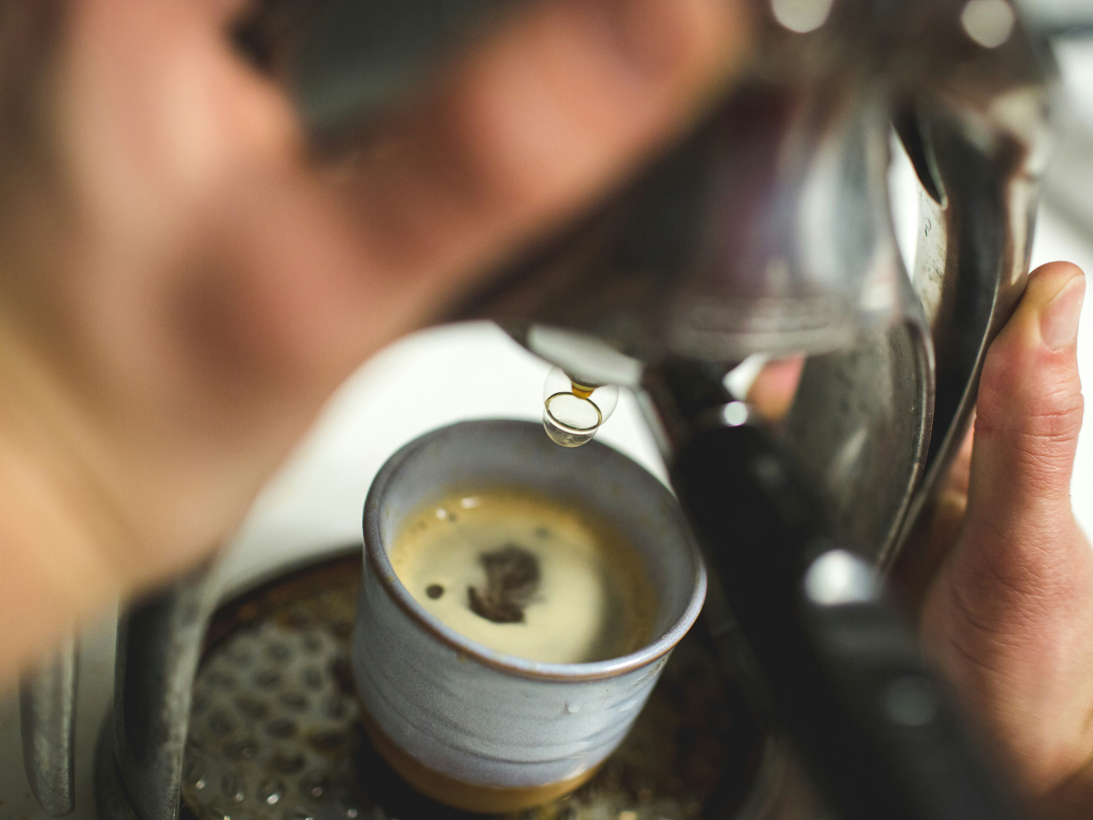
Question: Range to the ceramic coffee cup at <478, 685>?
Answer: 278 millimetres

Question: Between the surface at <192, 108> and the surface at <58, 720>, which is nearer the lens?
Answer: The surface at <192, 108>

Question: What distance separates the cup rim at <481, 649> from the camera?
Answer: 273 millimetres

Question: Tell me if the surface at <1052, 352> is farther away than the surface at <731, 334>. Reply YES or NO.
Answer: YES

Question: Can you estimate how far the surface at <1052, 352> is from the cup rim at <481, 649>?
Answer: 147 millimetres

